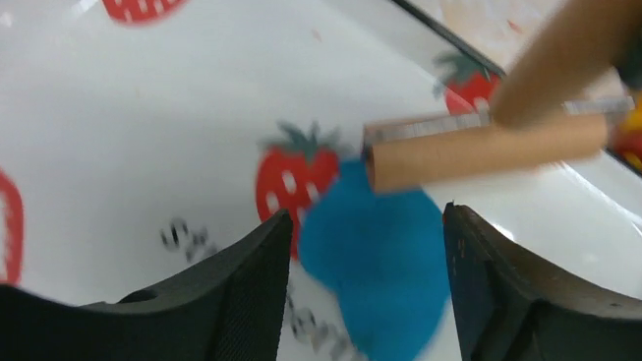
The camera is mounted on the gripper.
**Relative to the white strawberry tray at column 126, row 88, where is the blue dough at column 372, row 250 along the camera's left/right, up/down and forward/back axes? Use meters. A rough figure will do. Positive means right and down and forward.**
0.11, 0.07, 0.00

**Would a 0.2 m gap between the fingers be too small for the blue dough?**
No

